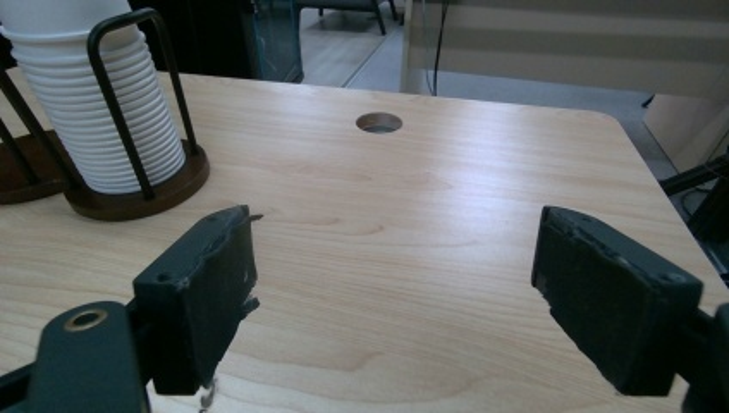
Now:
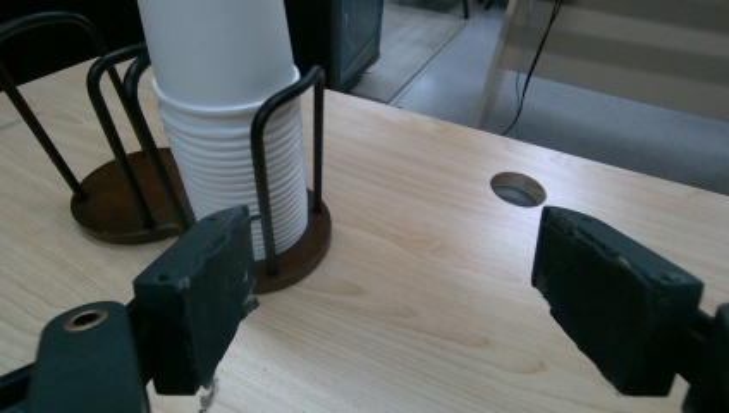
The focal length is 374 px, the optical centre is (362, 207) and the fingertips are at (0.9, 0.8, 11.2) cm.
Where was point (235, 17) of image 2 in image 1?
out of view
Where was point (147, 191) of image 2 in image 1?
[33, 160]
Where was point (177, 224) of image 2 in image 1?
[64, 179]
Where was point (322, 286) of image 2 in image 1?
[199, 206]
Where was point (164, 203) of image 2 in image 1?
[50, 167]
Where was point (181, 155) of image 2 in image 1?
[35, 89]
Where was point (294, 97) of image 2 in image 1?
[126, 24]
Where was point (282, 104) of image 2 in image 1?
[114, 28]
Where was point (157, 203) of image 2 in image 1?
[43, 167]
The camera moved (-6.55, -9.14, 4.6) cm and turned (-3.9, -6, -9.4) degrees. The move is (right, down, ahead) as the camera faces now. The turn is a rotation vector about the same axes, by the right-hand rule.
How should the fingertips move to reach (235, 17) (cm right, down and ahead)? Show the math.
Same point in image 1: out of view, so can't triangulate
Depth ≈ 15.5 cm
Right of the camera = (x − centre x) × depth ÷ focal length = (235 − 362) × 15.5 ÷ 374 = -5.3 cm
Down from the camera = (y − centre y) × depth ÷ focal length = (17 − 207) × 15.5 ÷ 374 = -7.9 cm
From the fingertips = (right, down, depth) − fingertips = (-5.3, -7.9, 15.5) − (0.9, 0.8, 11.2) = (-6.2, -8.7, 4.3) cm
Is that point where the fingertips would close? no
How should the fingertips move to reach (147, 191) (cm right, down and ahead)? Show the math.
Same point in image 1: (33, 160)
Lens distortion: small
Corrected for the turn = (33, 160) rotated by (3.9, 6, 9.4) degrees = (105, 92)
Parallax in y = 92 − 191 = -99 px
Pixels from centre = 92 − 207 = -115 px
Depth = (focal length × move down − pixels from centre × move ahead) ÷ parallax = (374 × (-9.14) − (-115) × 4.6) ÷ (-99) = (-3418.36 − (-529)) ÷ (-99) = -2889.36 ÷ (-99) = 29.2 cm
Right of the camera ≈ -17.0 cm
Down from the camera ≈ -1.2 cm
From the fingertips = (right, down, depth) − fingertips = (-17.0, -1.2, 29.2) − (0.9, 0.8, 11.2) = (-17.9, -2.0, 18.0) cm
Is that point where the fingertips would close? no
